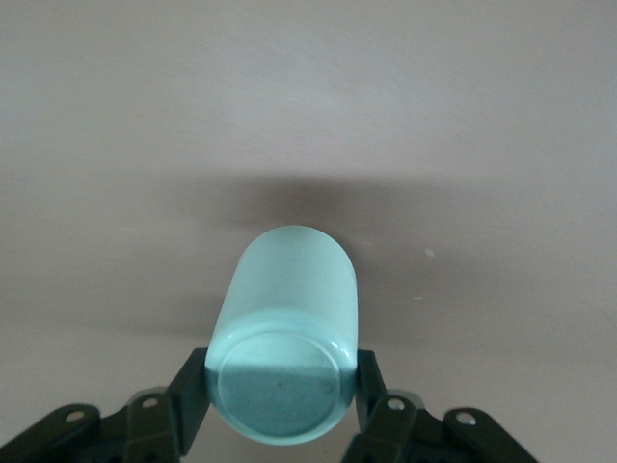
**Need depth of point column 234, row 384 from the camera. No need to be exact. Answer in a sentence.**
It's about 5 inches away.

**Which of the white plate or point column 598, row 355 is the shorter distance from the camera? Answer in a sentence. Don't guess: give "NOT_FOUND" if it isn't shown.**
NOT_FOUND

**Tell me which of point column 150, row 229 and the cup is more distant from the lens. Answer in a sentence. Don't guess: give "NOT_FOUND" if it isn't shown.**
Point column 150, row 229 is the farther one.

